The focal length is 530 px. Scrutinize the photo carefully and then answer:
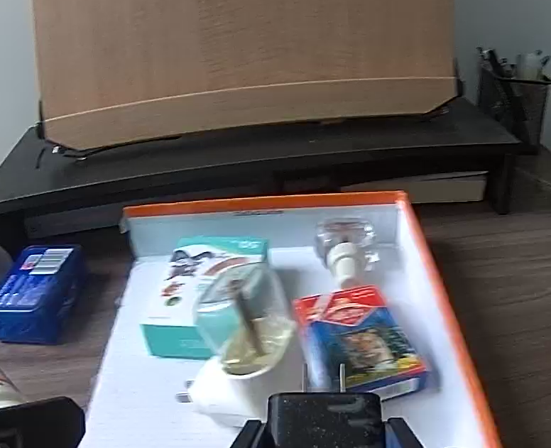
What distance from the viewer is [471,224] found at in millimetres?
473

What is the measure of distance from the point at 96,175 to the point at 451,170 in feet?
1.051

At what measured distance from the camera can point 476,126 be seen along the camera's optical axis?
1.570 ft

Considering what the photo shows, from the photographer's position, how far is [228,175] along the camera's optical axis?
1.425ft

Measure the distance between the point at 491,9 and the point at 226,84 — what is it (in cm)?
36.6

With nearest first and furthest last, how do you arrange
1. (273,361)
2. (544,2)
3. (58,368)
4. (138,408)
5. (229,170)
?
(273,361)
(138,408)
(58,368)
(229,170)
(544,2)

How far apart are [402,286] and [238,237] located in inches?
5.18

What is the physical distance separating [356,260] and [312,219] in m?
0.064

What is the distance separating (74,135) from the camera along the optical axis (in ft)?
1.503

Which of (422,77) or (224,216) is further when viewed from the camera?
(422,77)

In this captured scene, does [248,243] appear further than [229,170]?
No

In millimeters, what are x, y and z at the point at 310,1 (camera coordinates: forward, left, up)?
(458, -28, 207)

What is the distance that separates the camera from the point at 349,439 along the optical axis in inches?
4.62

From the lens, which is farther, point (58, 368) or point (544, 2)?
point (544, 2)

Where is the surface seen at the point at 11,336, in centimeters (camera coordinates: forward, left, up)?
(37.0, 20.8, -8.0)

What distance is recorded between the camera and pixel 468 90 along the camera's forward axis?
25.54 inches

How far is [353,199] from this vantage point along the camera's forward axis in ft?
1.404

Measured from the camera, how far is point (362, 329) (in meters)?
0.330

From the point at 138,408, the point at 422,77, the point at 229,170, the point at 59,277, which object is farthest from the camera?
the point at 422,77

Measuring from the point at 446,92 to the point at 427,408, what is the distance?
0.309m

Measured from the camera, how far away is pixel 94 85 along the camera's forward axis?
46.1 cm

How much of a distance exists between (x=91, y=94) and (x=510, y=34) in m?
0.510

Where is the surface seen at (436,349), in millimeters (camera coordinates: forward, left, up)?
(318, -102, -79)
